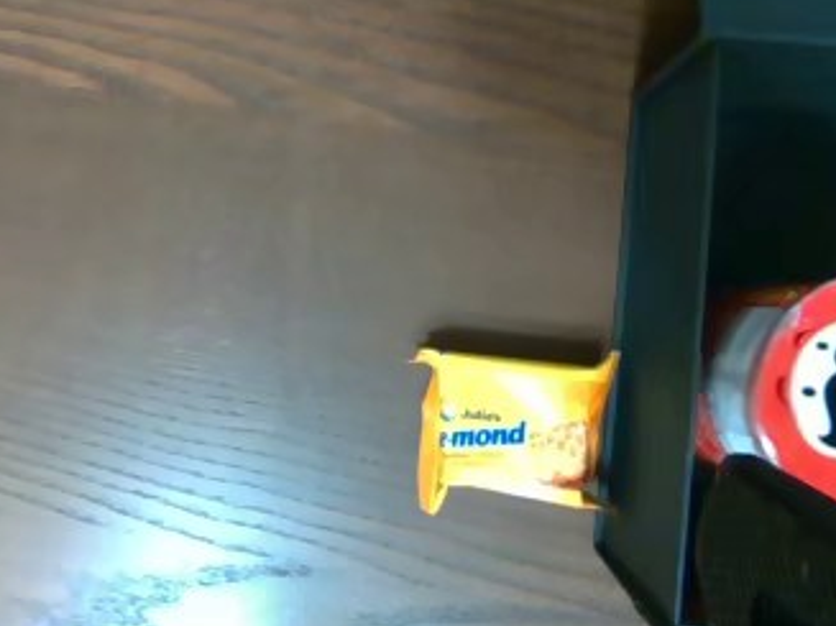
Measured along the approach axis, the fingertips are short of the yellow packet located at (515, 407) by 16.9 cm.
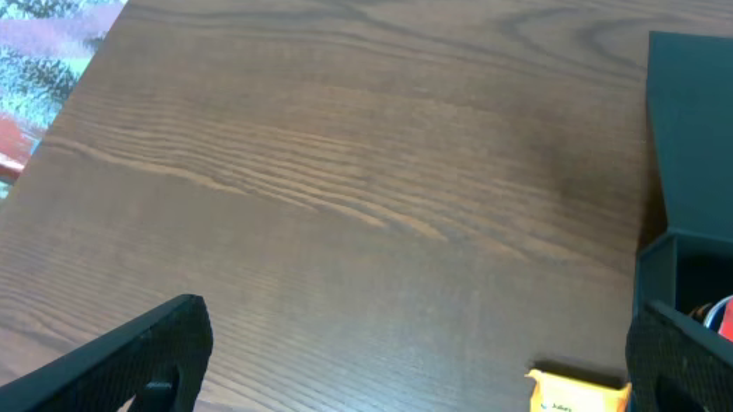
Measured along the approach axis, the fingertips are short of the yellow packet located at (562, 393) by 15.7 cm.
